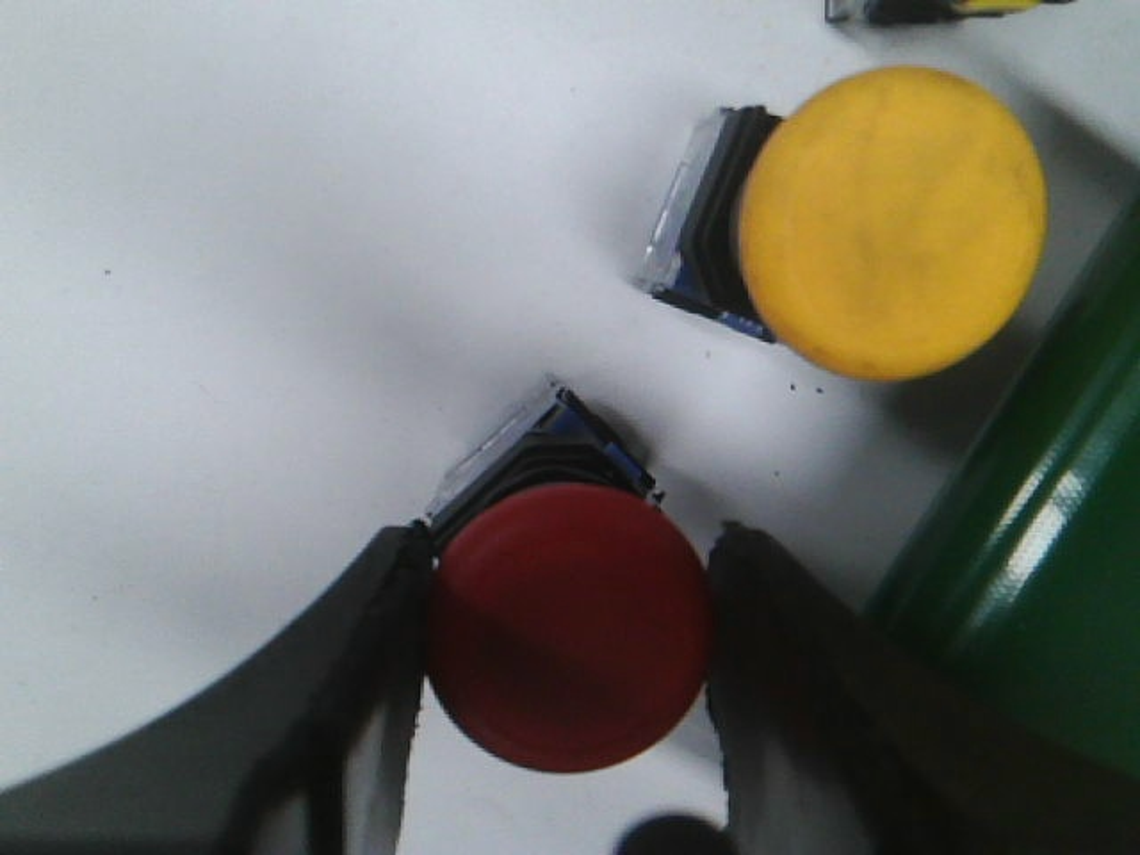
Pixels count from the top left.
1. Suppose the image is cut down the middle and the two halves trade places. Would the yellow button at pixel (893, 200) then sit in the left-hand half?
yes
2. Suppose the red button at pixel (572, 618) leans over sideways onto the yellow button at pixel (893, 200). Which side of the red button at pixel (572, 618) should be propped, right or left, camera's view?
right
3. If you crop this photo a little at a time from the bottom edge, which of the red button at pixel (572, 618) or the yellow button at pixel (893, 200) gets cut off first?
the red button
